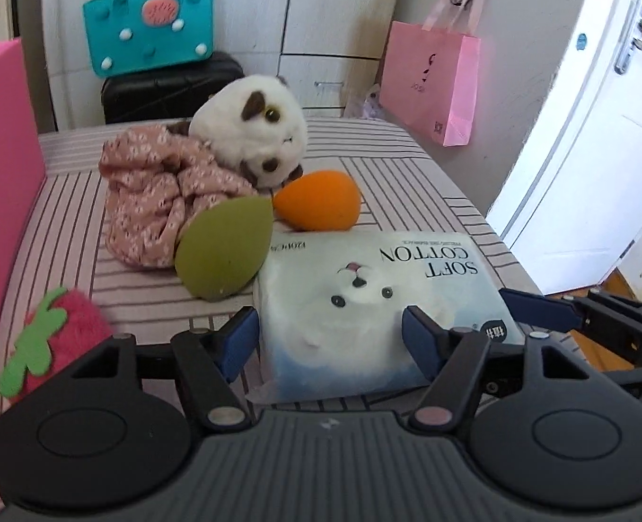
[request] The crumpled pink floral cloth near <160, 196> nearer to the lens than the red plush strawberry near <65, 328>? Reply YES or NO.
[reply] NO
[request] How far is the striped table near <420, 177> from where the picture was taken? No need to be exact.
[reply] 29 cm
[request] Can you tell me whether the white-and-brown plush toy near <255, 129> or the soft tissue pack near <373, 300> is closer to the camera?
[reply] the soft tissue pack
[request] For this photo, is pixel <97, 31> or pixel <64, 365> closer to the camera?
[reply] pixel <64, 365>
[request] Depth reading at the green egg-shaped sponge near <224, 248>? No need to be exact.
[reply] 16 cm
